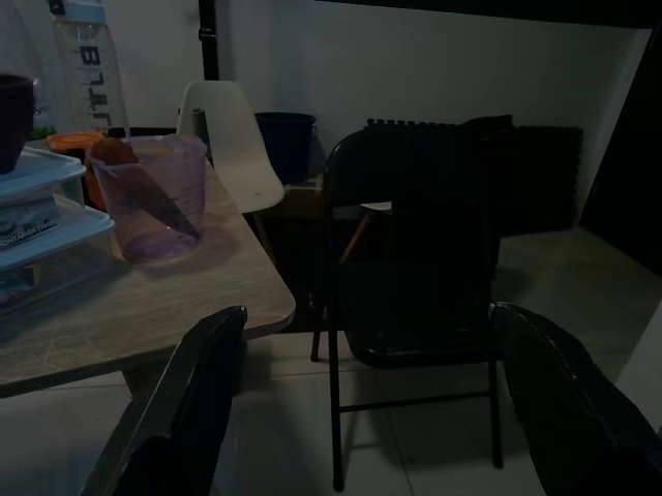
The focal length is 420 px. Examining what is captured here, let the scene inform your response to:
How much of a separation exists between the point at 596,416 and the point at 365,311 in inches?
32.43

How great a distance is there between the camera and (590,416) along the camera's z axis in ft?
0.228

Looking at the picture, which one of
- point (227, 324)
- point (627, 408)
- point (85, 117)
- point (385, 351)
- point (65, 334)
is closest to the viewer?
point (627, 408)

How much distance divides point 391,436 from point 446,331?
1.261ft

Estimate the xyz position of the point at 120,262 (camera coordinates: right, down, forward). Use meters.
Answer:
(-0.200, 0.019, 0.402)

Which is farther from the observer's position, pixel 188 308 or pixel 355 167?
pixel 355 167

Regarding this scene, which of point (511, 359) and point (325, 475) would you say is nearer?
point (511, 359)

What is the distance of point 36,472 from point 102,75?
2.860 feet

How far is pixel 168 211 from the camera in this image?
1.258 ft

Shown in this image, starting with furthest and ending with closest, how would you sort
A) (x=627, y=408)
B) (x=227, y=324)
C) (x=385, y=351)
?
(x=385, y=351), (x=227, y=324), (x=627, y=408)

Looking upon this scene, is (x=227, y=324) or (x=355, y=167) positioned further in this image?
(x=355, y=167)

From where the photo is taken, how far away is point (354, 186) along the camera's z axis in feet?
3.054

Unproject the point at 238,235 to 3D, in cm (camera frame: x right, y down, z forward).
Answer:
(-10.2, -0.9, 46.8)

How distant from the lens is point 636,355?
3.321 ft

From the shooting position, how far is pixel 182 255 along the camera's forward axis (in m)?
0.413

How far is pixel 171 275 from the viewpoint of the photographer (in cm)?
38.5

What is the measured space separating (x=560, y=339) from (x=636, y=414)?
19 millimetres

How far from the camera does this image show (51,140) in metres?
0.454

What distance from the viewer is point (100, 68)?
0.585 metres

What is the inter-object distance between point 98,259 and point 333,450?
2.390ft

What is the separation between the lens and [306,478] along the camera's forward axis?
3.095 feet

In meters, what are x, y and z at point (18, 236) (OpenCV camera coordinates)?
(-0.234, -0.005, 0.316)

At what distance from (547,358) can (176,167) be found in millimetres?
349
